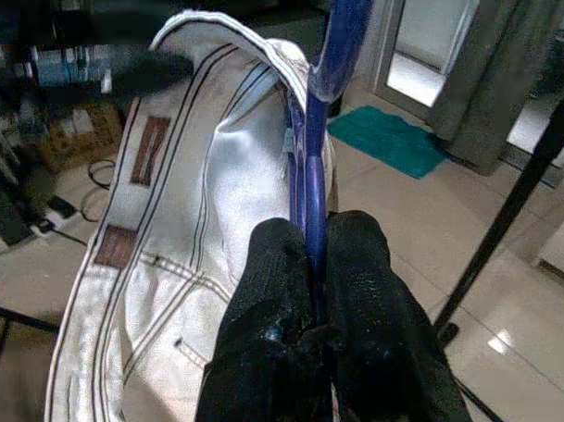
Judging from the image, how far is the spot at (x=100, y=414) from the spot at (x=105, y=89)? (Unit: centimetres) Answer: 17.6 cm
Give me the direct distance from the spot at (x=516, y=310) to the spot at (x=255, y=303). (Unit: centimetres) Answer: 113.0 cm
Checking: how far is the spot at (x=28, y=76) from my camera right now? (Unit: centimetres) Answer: 18.3 cm
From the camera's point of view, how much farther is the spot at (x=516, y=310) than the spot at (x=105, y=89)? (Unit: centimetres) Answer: 78.9 cm
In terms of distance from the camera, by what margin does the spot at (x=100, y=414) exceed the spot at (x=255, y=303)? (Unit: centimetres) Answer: 14.5 cm
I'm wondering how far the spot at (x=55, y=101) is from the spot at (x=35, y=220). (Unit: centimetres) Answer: 125.5 cm
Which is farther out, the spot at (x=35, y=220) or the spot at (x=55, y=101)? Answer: the spot at (x=35, y=220)
